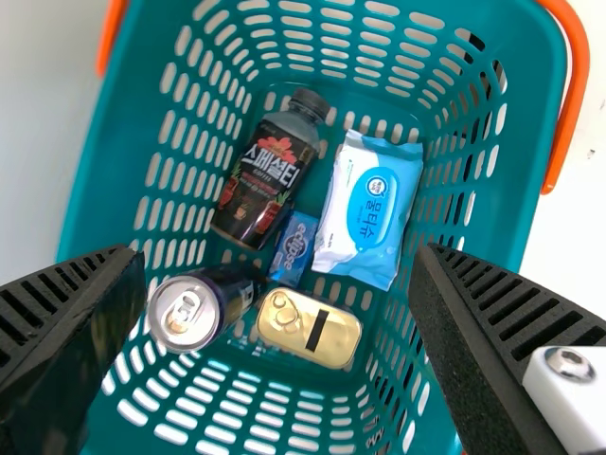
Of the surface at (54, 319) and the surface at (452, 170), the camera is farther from the surface at (452, 170).
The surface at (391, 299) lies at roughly thirty-seven centimetres from the camera.
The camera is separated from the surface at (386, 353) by thirty-four centimetres.
